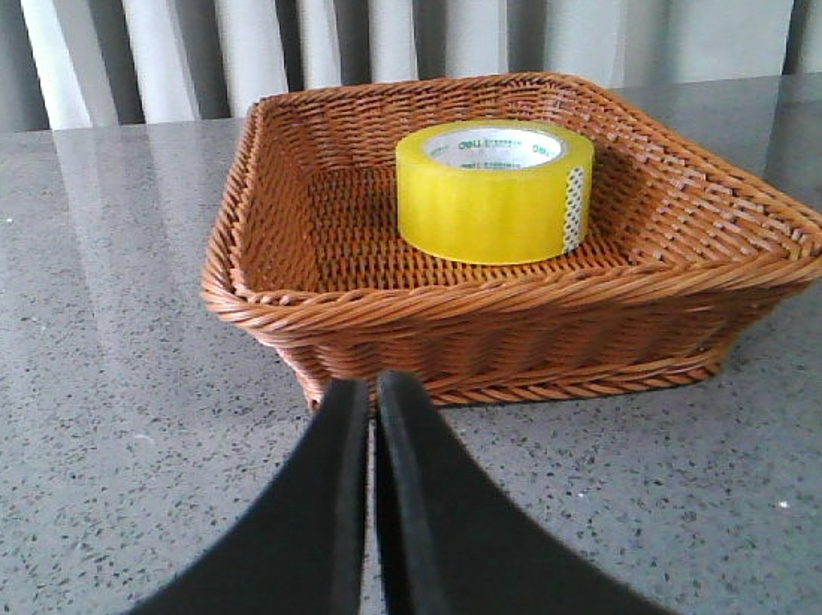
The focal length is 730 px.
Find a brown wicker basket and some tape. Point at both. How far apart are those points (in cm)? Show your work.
Brown wicker basket: pixel (692, 250), depth ≈ 35.2 cm
Tape: pixel (493, 190), depth ≈ 37.7 cm
Gap in the image plane ≈ 9.6 cm
Depth gap = 37.7 - 35.2 = 2.5 cm
Straight-line distance = √(gap in the image plane² + depth gap²) = √(9.6² + 2.5²) = 9.9 cm
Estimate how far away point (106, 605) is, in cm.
23.0
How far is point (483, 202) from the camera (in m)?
0.38
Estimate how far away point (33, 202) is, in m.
0.56
